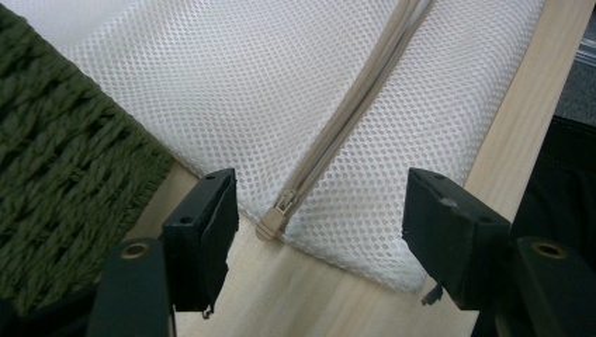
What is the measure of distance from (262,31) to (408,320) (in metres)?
0.195

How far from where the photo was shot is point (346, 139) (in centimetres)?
17.6

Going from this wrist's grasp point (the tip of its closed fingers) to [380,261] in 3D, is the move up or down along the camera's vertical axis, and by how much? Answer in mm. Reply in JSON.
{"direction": "down", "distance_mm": 38}

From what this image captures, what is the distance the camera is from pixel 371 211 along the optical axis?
160mm

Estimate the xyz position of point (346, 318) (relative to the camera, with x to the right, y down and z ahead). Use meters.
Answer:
(0.022, 0.069, 0.141)

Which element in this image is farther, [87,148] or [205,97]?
[205,97]

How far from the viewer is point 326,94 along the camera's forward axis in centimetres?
18.8

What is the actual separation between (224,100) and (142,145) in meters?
0.063

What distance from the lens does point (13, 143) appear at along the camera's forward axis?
95 mm

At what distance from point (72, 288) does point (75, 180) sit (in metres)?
0.056

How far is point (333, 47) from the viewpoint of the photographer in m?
0.202

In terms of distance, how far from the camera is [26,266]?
0.116 metres

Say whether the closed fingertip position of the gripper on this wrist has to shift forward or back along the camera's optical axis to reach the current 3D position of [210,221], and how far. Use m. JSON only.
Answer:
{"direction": "back", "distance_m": 0.037}

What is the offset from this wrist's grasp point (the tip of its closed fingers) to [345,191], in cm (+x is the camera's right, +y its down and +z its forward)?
(1.6, 0.5, 5.2)

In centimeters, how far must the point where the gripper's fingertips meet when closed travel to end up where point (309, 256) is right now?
5.3

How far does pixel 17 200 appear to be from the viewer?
4.09 inches

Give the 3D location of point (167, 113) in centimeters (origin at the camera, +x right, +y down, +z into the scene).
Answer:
(-8.1, -3.5, 19.0)

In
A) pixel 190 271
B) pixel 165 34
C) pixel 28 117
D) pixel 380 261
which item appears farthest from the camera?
pixel 165 34

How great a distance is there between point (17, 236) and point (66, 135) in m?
0.040

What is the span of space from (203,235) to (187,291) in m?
0.013

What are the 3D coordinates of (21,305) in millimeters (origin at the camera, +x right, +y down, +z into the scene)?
(-108, 54, 119)

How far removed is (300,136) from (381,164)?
0.161 ft

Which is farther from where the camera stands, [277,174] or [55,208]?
[277,174]

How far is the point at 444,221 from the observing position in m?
0.079

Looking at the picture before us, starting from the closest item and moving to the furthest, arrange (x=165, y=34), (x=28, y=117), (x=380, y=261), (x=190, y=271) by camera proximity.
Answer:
(x=190, y=271) → (x=28, y=117) → (x=380, y=261) → (x=165, y=34)

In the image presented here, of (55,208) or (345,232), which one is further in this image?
(345,232)

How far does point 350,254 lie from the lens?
5.96 inches
